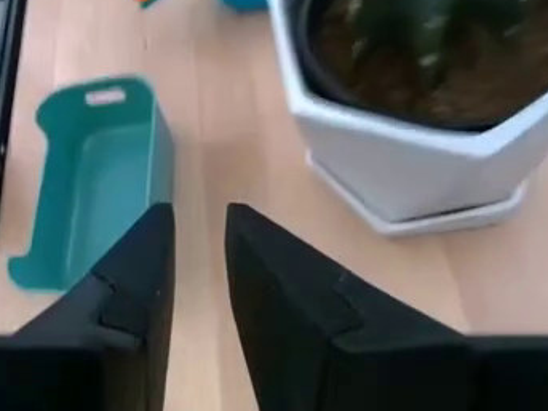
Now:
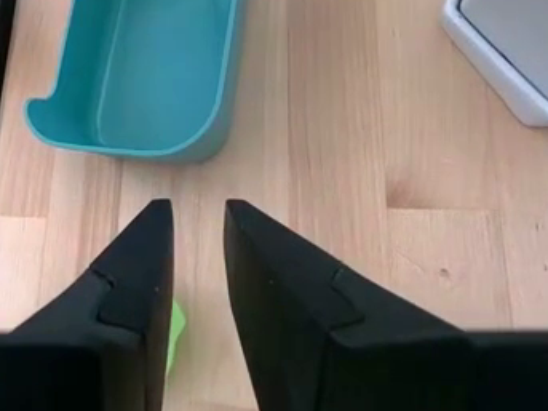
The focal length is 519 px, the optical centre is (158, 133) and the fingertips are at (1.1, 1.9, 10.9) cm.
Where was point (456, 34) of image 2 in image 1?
[319, 176]
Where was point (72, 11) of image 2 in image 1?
[42, 183]
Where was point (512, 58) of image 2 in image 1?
[352, 191]
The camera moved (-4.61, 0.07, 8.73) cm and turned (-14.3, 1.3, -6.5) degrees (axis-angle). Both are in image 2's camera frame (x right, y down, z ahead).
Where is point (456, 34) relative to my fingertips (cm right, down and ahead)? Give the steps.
In image 1: (319, 176)
Lens distortion: small
Without the rotation = (319, 176) rotated by (14.3, -1.3, 6.5) degrees = (309, 63)
Shift in x = 309 - 456 = -147 px
Pixels from centre = 309 - 158 = 151 px
Depth = (focal length * move right - pixels from centre * move ahead) / shift = (519 * (-4.61) - 151 * 8.73) / (-147) = (-2392.59 - 1318.23) / (-147) = -3710.82 / (-147) = 25.2 cm
Right of the camera ~ 14.6 cm
Down from the camera ~ -4.9 cm
Offset = (right, down, depth) - fingertips = (14.6, -4.9, 25.2) - (1.1, 1.9, 10.9) = (13.5, -6.8, 14.3) cm
Between the fingers? no
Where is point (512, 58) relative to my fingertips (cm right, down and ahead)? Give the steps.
In image 1: (352, 191)
Lens distortion: small
Without the rotation = (352, 191) rotated by (14.3, -1.3, 6.5) degrees = (338, 82)
Shift in x = 338 - 512 = -174 px
Pixels from centre = 338 - 158 = 180 px
Depth = (focal length * move right - pixels from centre * move ahead) / shift = (519 * (-4.61) - 180 * 8.73) / (-174) = (-2392.59 - 1571.4) / (-174) = -3963.99 / (-174) = 22.8 cm
Right of the camera ~ 15.8 cm
Down from the camera ~ -3.4 cm
Offset = (right, down, depth) - fingertips = (15.8, -3.4, 22.8) - (1.1, 1.9, 10.9) = (14.7, -5.3, 11.9) cm
Between the fingers? no
